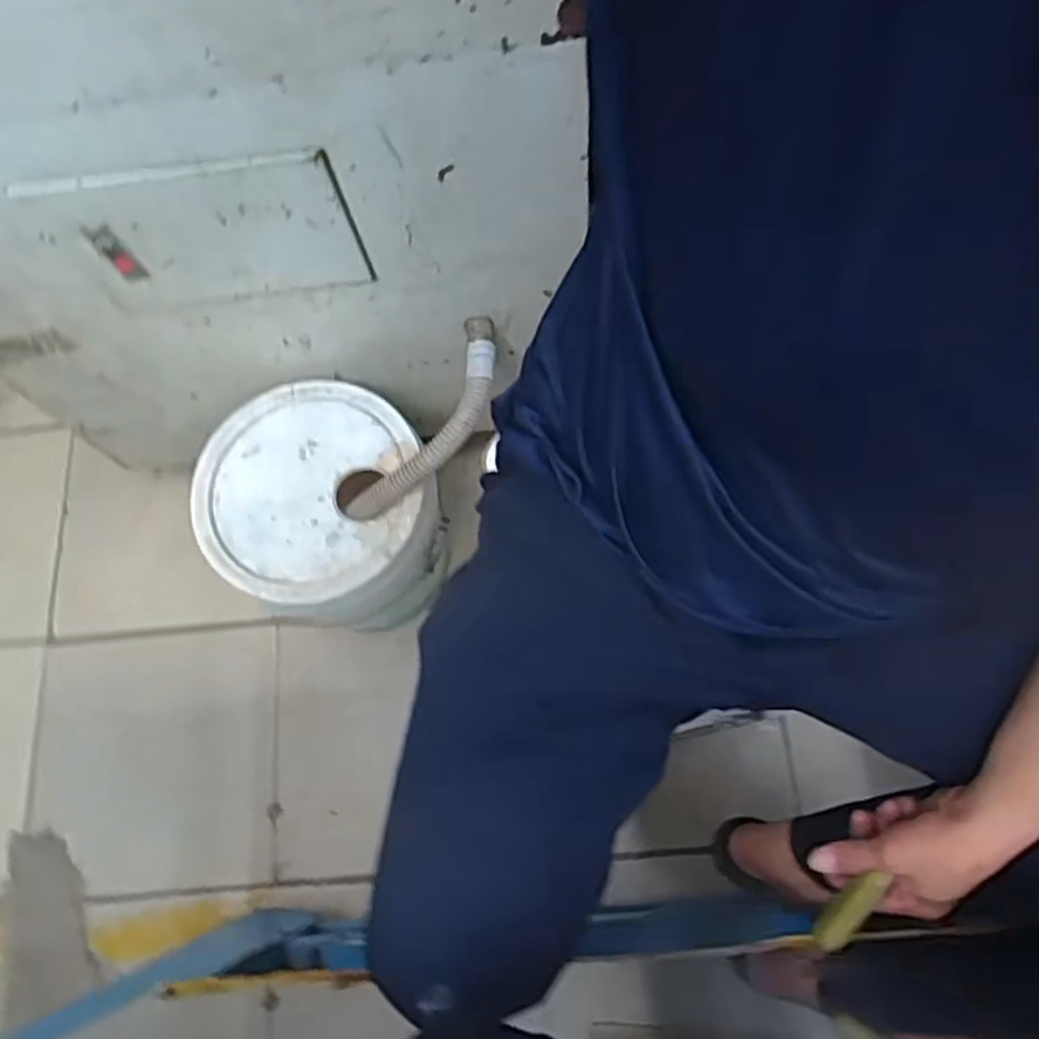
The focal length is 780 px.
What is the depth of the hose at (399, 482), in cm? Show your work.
Endpoints: (493, 325), (344, 515)
Real size ≈ 30.0 cm
Size in the image = √((493 − 344)² + (515 − 325)²) = 241 px
Distance from the camera = focal length × real size / size in the image = 780 × 30.0 / 241 = 97.1 cm
